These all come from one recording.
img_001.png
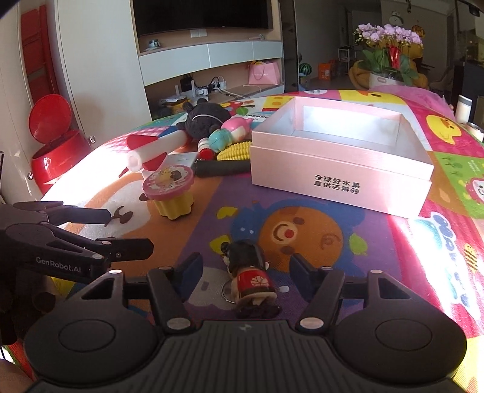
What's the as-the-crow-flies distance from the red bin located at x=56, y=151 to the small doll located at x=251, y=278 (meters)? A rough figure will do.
0.74 metres
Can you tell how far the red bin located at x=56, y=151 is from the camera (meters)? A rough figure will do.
0.51 metres
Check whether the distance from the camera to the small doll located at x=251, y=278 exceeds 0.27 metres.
No
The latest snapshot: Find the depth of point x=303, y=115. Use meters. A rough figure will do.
0.37 metres
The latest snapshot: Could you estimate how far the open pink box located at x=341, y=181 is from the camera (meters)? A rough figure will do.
0.21 metres
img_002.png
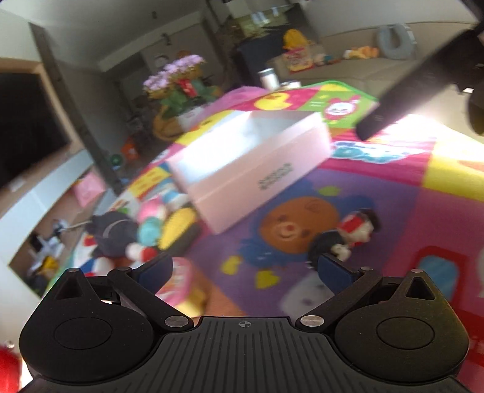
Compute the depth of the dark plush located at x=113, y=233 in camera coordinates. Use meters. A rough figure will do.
0.27 metres
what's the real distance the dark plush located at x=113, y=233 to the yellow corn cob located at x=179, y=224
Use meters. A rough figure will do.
0.10 metres
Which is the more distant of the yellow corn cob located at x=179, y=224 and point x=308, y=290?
The yellow corn cob located at x=179, y=224
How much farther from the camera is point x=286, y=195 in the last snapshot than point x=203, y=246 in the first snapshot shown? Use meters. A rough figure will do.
0.07 metres
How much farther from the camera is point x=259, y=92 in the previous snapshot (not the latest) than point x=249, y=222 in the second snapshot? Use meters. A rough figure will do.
1.68 metres
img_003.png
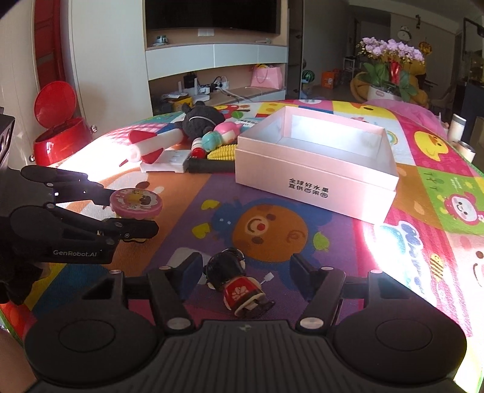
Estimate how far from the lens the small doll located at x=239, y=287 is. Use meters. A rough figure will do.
0.13 metres
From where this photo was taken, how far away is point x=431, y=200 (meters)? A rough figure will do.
0.32 metres
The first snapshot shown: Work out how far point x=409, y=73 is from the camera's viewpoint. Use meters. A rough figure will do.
0.80 metres
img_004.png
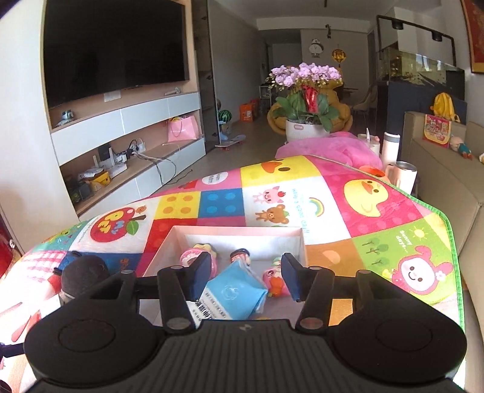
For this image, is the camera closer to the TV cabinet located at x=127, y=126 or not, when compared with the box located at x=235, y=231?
No
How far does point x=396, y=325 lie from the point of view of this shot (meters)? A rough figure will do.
0.05 metres
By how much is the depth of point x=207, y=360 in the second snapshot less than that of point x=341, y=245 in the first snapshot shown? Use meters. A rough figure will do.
0.14 metres
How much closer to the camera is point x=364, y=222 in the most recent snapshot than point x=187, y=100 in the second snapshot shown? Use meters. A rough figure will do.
0.85 metres
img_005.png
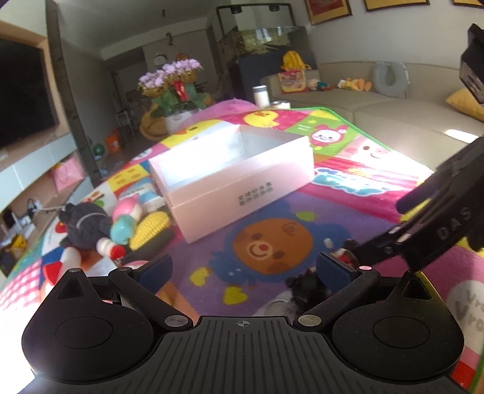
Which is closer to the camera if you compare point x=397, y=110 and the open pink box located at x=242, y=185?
The open pink box located at x=242, y=185
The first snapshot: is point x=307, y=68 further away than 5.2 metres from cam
No
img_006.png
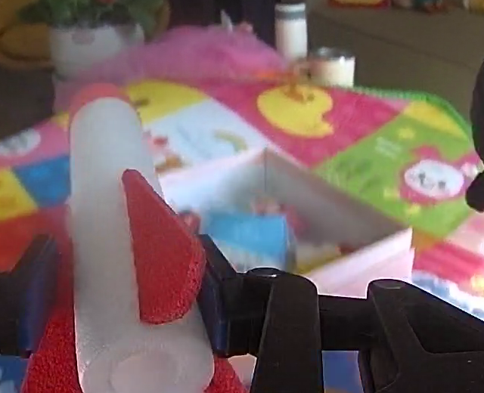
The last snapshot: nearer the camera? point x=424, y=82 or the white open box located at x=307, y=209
The white open box located at x=307, y=209
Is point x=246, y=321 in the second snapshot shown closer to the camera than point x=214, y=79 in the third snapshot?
Yes
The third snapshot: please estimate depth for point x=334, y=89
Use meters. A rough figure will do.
3.57 metres
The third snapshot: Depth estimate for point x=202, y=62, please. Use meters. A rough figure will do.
1.36 metres
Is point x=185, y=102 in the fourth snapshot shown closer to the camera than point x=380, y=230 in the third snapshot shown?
No
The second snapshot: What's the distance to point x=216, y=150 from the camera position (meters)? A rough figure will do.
0.43 metres
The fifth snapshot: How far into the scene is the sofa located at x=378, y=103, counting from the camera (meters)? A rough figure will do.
1.14 metres
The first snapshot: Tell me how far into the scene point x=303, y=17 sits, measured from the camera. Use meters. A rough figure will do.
2.63 metres
